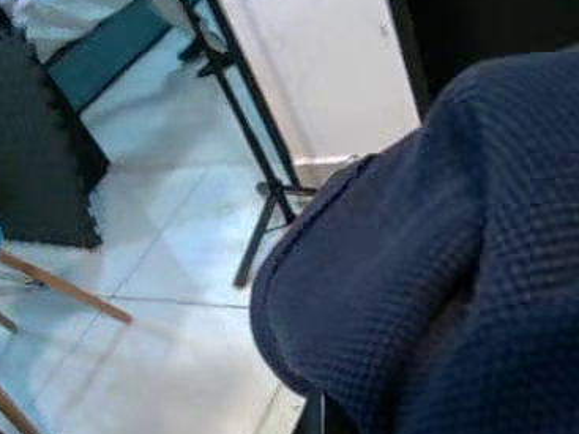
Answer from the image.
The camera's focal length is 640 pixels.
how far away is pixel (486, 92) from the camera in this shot Somewhere near 3.1in.
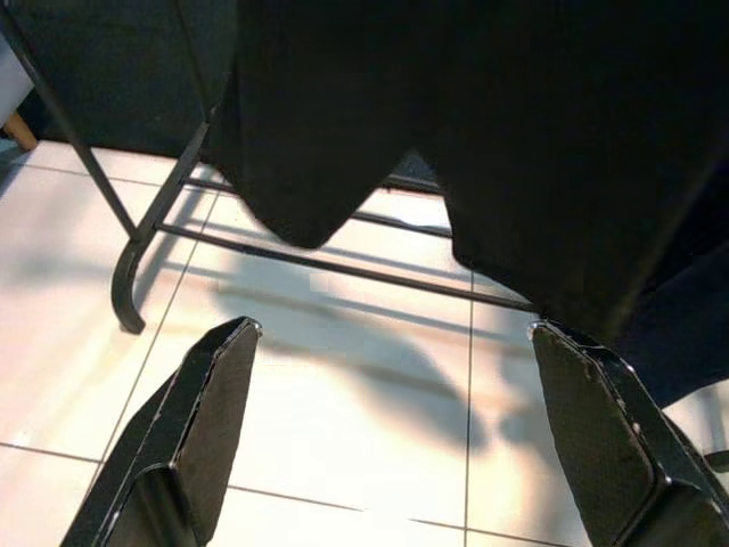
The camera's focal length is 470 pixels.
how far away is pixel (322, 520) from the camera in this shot Somewhere near 27.9in.
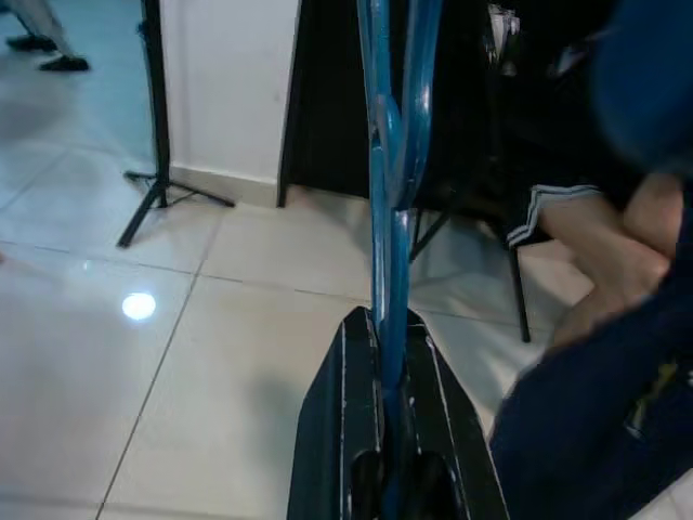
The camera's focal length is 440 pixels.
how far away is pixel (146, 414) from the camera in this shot Somewhere near 33.8in.
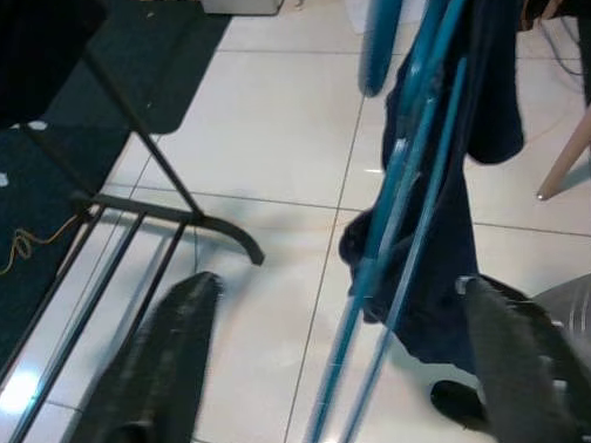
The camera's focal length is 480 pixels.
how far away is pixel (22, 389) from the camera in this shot Somewhere near 40.7in.
